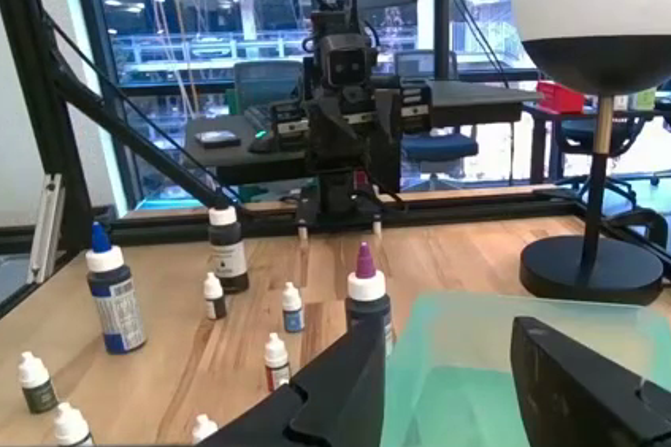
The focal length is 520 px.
### If this photo were mirrored left to right, would the small white bottle at (73, 436) end up on the right half?
yes

### Reading the image from its left edge, does the small white bottle at (73, 436) come later than the purple-tipped bottle at (367, 303)?
no

